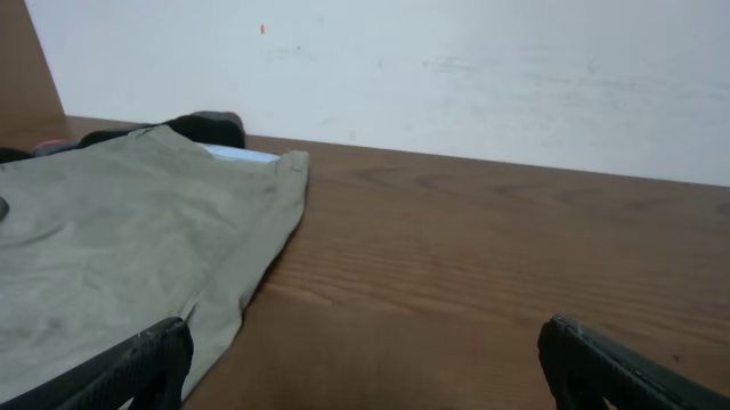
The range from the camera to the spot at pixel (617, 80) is 54 centimeters.
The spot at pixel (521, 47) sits 53 centimeters from the camera.
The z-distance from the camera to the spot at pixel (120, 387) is 7 centimeters.
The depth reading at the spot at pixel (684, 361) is 31 centimeters.
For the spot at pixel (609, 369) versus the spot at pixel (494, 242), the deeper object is the spot at pixel (494, 242).
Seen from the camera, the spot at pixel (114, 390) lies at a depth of 7 centimeters.
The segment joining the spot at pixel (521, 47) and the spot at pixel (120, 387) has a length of 59 centimeters.
